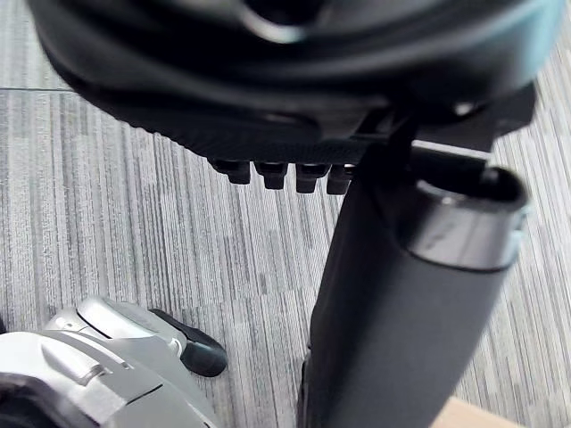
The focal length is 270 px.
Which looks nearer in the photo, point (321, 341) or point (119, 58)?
point (119, 58)

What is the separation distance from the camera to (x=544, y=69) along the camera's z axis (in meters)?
1.062

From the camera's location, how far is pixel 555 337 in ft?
2.795

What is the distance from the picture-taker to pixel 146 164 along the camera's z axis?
1.763 feet

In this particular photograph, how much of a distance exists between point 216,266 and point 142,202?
192mm

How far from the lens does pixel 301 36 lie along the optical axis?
0.124 ft

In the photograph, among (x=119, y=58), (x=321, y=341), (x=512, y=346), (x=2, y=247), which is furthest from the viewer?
(x=512, y=346)

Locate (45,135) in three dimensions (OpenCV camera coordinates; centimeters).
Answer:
(-46.4, -16.9, 48.4)

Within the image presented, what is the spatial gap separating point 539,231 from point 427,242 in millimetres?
1177

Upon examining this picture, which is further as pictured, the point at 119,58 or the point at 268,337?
the point at 268,337

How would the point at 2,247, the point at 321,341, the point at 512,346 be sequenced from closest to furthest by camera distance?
the point at 321,341
the point at 2,247
the point at 512,346

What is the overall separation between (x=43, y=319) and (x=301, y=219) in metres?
0.513

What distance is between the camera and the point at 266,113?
4.6 centimetres

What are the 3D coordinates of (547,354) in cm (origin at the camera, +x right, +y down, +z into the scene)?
(79.7, 40.3, 82.9)

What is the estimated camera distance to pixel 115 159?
0.519 metres

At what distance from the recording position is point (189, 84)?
4.2 centimetres

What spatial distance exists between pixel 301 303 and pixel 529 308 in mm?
761

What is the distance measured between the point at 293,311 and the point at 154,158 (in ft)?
1.452

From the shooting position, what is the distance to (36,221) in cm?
46.3

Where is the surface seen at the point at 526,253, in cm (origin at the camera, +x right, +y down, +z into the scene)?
(75.1, 8.4, 86.3)

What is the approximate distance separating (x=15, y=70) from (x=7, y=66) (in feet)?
0.057

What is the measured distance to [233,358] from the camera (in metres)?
0.552

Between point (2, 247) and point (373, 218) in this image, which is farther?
point (2, 247)
